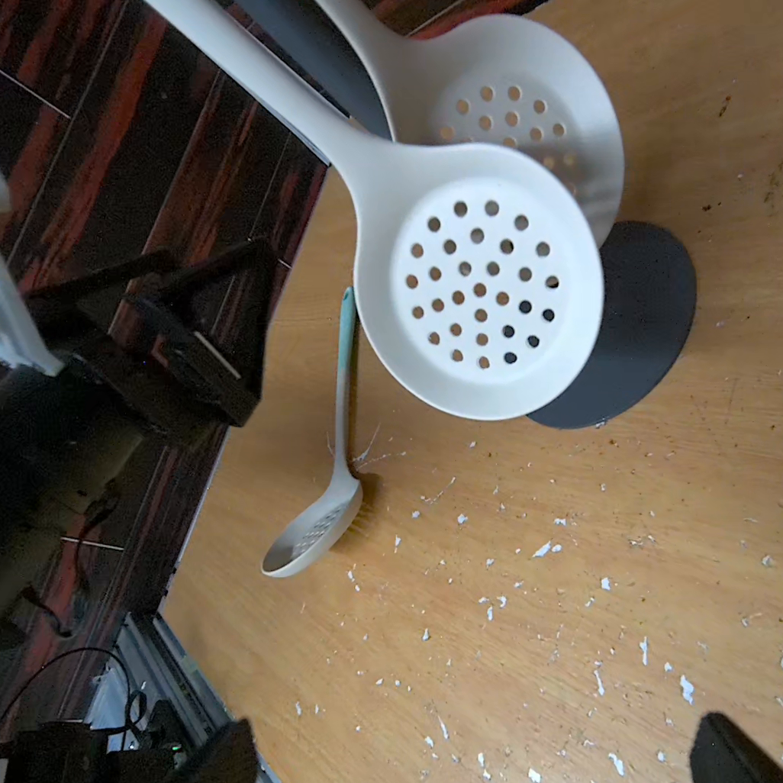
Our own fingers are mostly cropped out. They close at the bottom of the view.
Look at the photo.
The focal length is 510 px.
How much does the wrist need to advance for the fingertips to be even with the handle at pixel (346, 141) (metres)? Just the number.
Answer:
0.155
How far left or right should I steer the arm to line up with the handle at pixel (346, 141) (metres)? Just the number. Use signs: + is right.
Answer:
-0.044
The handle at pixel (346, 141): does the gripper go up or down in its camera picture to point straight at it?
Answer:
up
